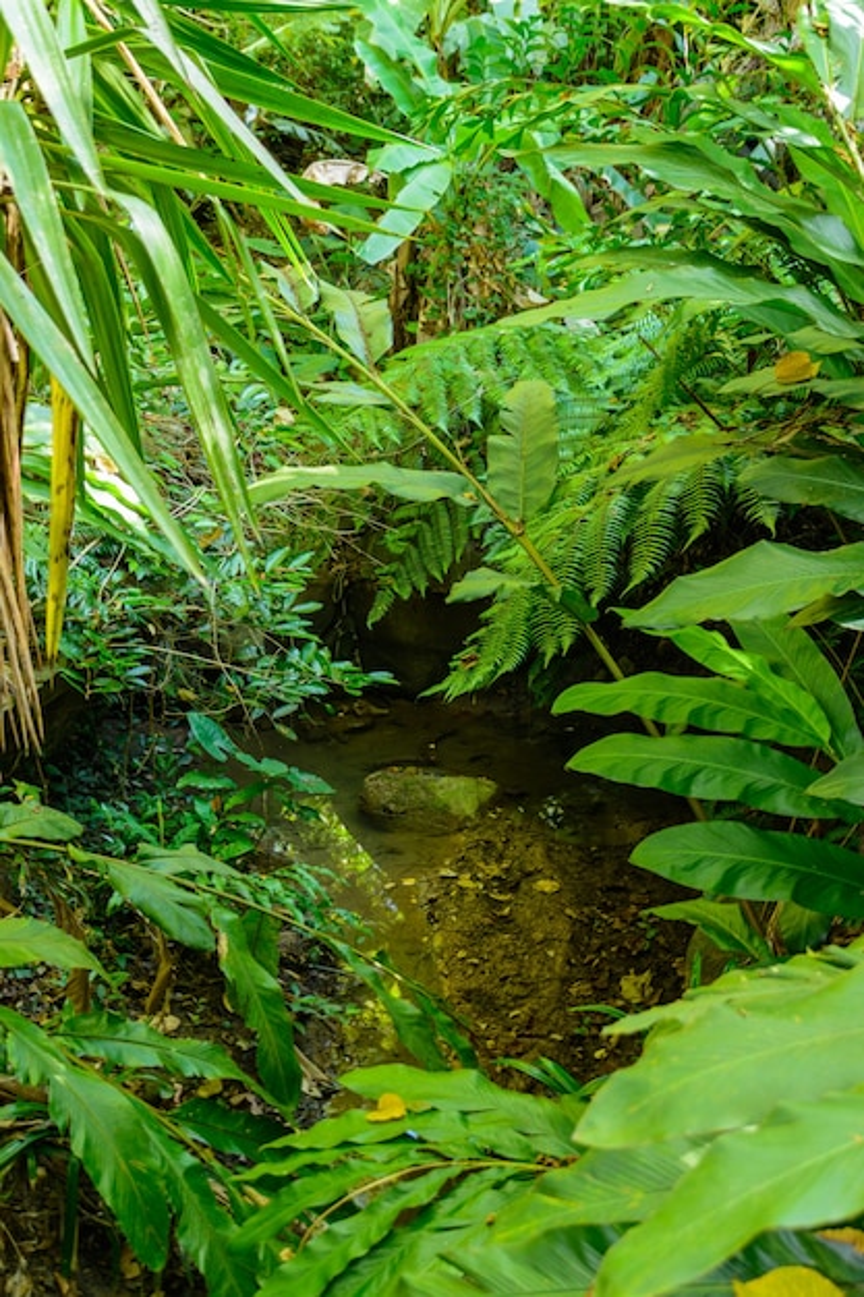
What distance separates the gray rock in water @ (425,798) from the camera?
192.8 inches
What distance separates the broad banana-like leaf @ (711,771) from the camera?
114.7 inches
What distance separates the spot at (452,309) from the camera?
206.4 inches
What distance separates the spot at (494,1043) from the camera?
164.2 inches
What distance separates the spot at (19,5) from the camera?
94.8 inches
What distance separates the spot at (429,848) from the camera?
189.1 inches
